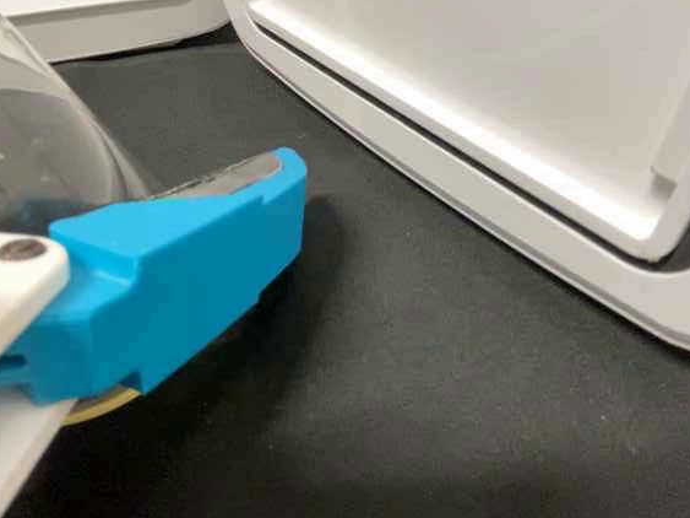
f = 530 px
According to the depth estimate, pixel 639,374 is 0.15 m from the camera.
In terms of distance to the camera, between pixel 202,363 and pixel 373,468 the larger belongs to pixel 202,363.
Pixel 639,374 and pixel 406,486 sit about 0.07 m from each other.
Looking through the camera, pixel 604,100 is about 0.13 m away.
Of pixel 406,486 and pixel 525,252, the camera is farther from pixel 525,252.
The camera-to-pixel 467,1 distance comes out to 0.15 m.
